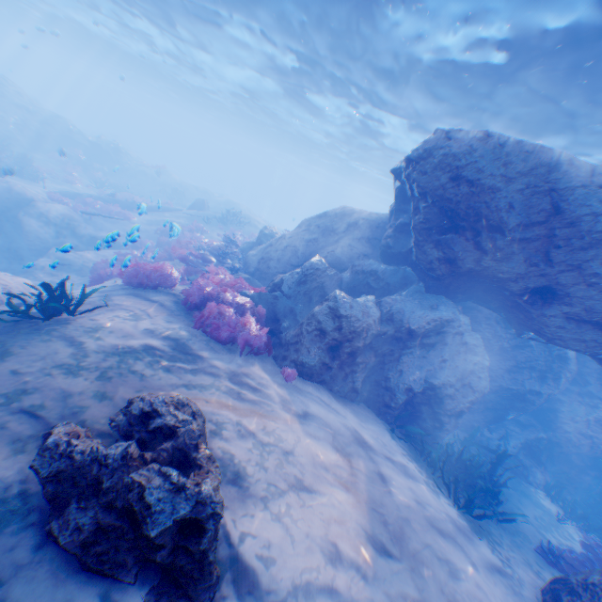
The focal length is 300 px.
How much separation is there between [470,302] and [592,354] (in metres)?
3.23

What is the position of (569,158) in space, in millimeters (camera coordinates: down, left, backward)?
(-2878, -5423, -6078)

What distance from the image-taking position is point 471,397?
872cm

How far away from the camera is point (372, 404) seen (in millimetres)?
8602

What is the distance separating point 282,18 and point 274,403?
16.8 m

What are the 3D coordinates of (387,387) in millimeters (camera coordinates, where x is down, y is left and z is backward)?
(2444, -2444, -8547)

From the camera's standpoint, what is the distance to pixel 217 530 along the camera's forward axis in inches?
104

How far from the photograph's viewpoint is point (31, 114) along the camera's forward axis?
1065 inches

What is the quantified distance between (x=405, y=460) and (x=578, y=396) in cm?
882

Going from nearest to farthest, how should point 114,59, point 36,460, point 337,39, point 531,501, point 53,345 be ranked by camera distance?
point 36,460, point 53,345, point 531,501, point 337,39, point 114,59

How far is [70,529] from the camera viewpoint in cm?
255

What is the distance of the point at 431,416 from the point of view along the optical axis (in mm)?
8828

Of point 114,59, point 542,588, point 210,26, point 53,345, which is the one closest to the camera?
point 53,345

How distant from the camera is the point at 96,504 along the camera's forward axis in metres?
2.60

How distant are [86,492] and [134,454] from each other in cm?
47

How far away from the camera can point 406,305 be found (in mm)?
8641

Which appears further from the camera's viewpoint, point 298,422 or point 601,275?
point 601,275

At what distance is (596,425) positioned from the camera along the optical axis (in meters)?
11.1

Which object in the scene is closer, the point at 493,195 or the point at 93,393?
the point at 93,393

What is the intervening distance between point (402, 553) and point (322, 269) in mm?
6910

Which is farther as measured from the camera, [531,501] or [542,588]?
[531,501]

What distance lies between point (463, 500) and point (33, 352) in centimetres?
913

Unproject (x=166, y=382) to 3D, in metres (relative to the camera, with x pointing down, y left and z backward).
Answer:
(1.35, 2.24, -4.99)
